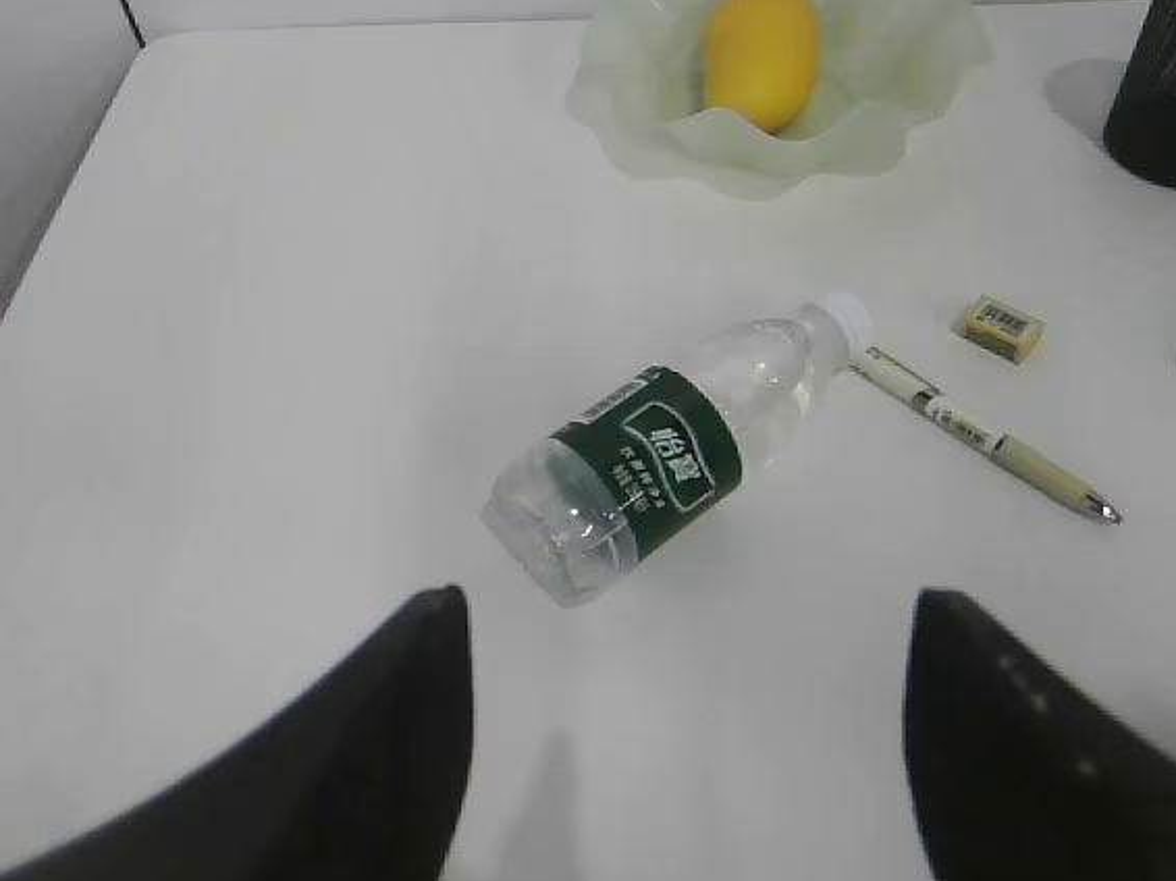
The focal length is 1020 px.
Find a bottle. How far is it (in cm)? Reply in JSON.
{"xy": [667, 445], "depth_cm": 37.1}
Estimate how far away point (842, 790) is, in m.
0.344
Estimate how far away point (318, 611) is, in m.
0.388
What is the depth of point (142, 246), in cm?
52.3
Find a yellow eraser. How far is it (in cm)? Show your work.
Position in the image: (1000, 327)
Endpoints: (966, 311), (1035, 346)
Span in the image = sqrt((1035 - 966)^2 + (346 - 311)^2) = 77 px
Actual span: about 3.4 cm
Distance from the camera = focal length * actual span / span in the image = 1020 * 3.4 / 77 = 45.0 cm
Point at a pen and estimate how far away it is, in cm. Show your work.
Position in the image: (1012, 456)
Endpoints: (860, 356), (1116, 522)
Span in the image = sqrt((1116 - 860)^2 + (522 - 356)^2) = 305 px
Actual span: about 12.6 cm
Distance from the camera = focal length * actual span / span in the image = 1020 * 12.6 / 305 = 42.1 cm
